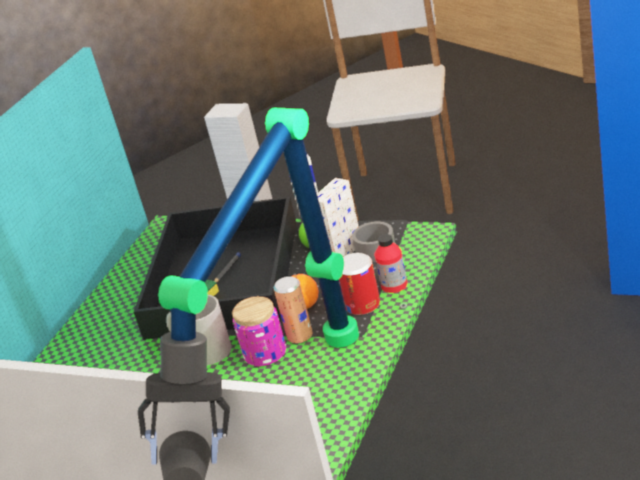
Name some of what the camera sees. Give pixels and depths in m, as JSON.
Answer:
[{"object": "cup", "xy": [184, 456], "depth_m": 1.779}, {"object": "box", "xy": [339, 215], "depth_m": 2.427}]

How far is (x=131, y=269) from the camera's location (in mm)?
2627

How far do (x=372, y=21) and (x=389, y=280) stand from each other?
226.5 centimetres

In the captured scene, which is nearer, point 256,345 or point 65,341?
point 256,345

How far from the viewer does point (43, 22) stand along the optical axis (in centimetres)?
468.9

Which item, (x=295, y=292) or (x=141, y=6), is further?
(x=141, y=6)

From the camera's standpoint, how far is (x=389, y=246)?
90.10 inches

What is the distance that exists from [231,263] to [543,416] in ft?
4.07

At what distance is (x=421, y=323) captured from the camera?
12.443 feet

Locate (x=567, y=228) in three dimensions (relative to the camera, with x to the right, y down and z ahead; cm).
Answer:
(91.6, -4.3, 410.3)

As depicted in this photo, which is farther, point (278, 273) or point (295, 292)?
point (278, 273)

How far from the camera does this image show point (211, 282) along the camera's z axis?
245.1 cm

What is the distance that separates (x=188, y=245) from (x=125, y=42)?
99.27 inches

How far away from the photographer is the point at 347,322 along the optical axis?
2.20 metres

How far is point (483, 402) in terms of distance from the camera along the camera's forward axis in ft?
11.14

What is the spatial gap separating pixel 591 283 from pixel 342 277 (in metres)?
1.78

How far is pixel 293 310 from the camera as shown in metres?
2.20

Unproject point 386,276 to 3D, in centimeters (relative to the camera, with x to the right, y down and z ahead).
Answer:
(13.9, 7.6, 231.1)
